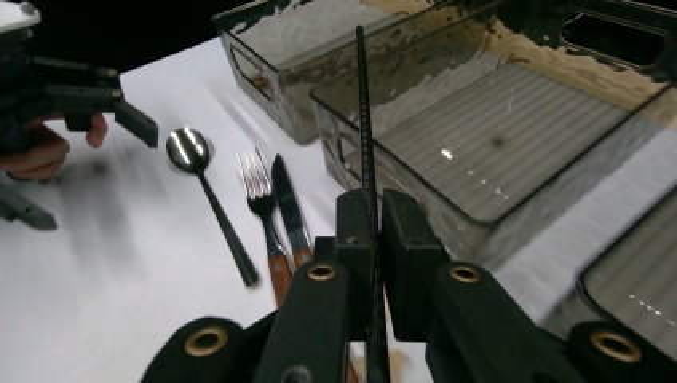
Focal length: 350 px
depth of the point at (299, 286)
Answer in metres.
I'd estimate 0.065 m.
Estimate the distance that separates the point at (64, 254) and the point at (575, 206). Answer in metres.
I get 0.387 m.
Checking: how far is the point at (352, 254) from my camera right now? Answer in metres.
Approximately 0.073 m.
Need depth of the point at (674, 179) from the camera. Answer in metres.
0.247 m, roughly.
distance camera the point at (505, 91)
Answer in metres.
The camera is 0.336 m from the point at (505, 91).
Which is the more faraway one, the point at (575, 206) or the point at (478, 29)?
The point at (478, 29) is more distant.
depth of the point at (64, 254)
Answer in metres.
It's about 0.273 m away.
